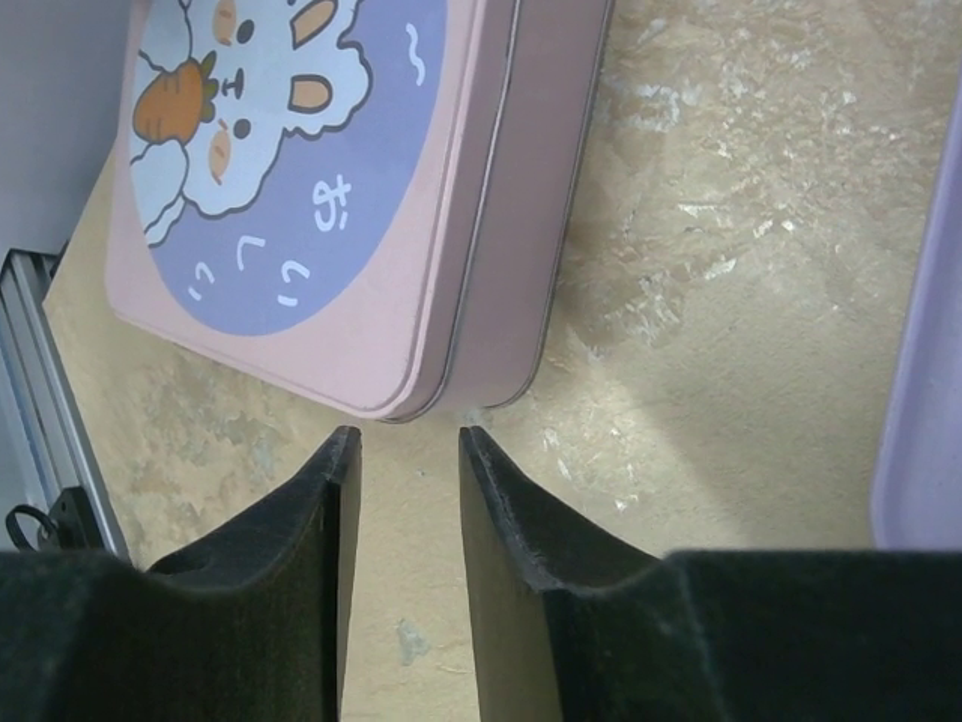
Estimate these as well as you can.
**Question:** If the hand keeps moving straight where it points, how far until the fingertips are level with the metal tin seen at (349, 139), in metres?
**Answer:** 0.084 metres.

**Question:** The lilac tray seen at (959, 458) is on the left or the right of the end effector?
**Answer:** Right.

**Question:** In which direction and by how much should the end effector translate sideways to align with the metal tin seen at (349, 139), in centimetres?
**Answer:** Left 1.7 centimetres.

